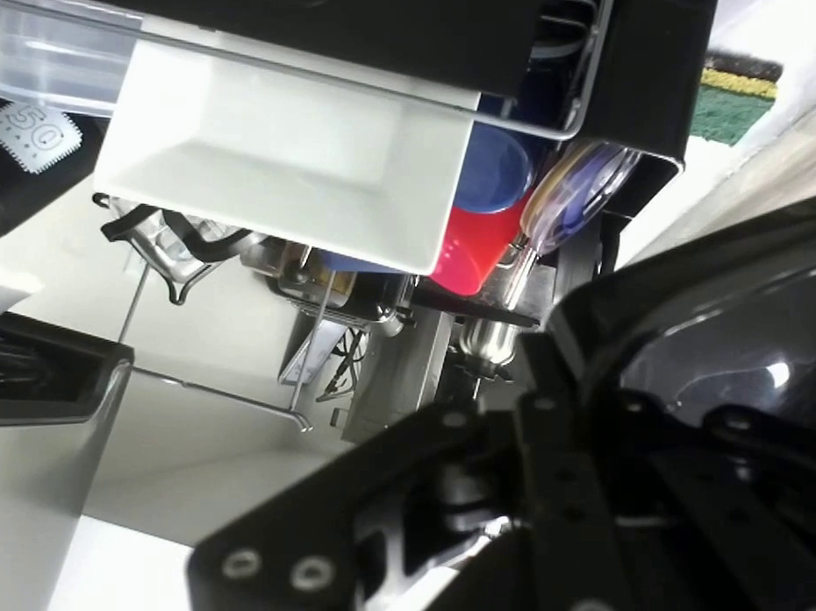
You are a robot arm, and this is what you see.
Tell me how far into the scene the box sits, measured from the camera. Give it in cm. Answer in JSON.
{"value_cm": 17.6}

Measure the width of the white dish from the image. Give it in cm. Answer in JSON.
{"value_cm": 8.4}

Can you measure the white dish near [289, 146] to the box near [806, 330] (cm)? Answer in JSON.
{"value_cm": 25.9}

Longest side of the white dish — how long (cm)? Answer in JSON.
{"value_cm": 18.1}

